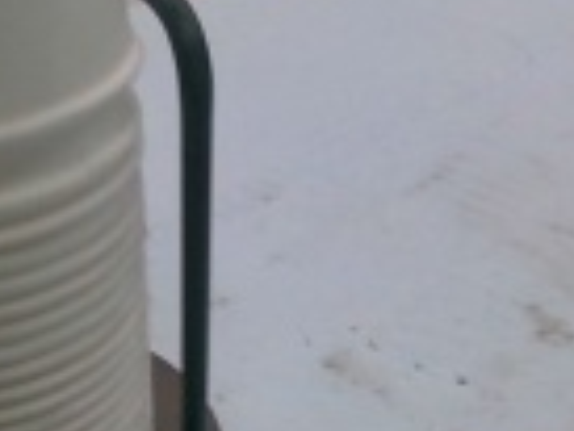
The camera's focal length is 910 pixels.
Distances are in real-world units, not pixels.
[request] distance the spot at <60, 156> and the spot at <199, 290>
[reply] 53 mm.
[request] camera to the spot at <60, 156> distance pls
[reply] 159 mm.
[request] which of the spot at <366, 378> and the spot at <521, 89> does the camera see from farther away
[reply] The spot at <521, 89>.
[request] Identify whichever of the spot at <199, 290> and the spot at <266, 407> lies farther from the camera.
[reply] The spot at <266, 407>.
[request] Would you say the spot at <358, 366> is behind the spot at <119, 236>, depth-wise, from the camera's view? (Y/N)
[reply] Y.
